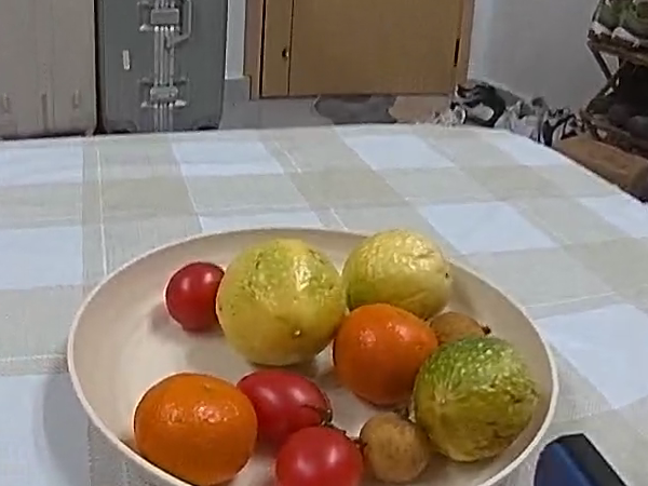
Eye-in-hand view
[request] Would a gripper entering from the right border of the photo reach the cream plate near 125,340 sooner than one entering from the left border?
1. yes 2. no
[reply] 2
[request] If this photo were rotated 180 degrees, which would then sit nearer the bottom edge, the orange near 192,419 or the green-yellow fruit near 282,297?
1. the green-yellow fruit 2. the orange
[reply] 1
